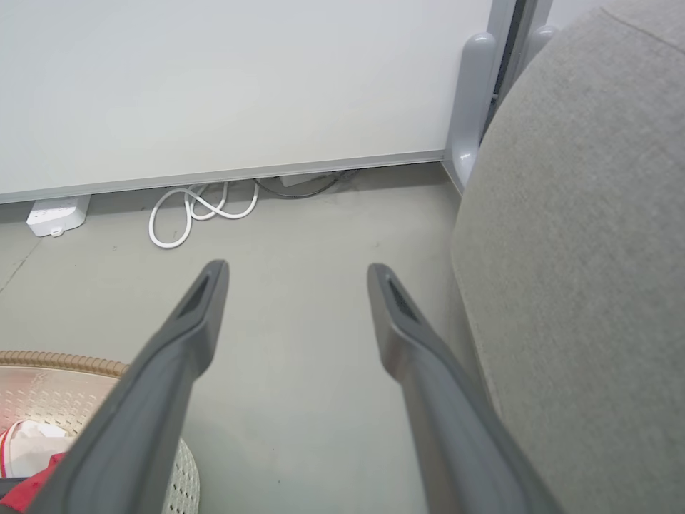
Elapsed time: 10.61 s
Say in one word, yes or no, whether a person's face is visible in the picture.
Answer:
No
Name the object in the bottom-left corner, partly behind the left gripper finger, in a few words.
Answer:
A basket with fabric items inside
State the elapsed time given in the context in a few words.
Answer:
10.61 s
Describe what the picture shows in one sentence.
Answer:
Two dark grey gripper fingers reach out over a grey floor, with a white panel and a looped white cable ahead, a basket holding red and white fabric at the lower left, and a grey fabric-covered object on the right.
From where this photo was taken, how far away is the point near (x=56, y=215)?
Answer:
about 566 mm
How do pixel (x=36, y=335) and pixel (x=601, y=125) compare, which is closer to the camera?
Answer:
pixel (x=601, y=125)
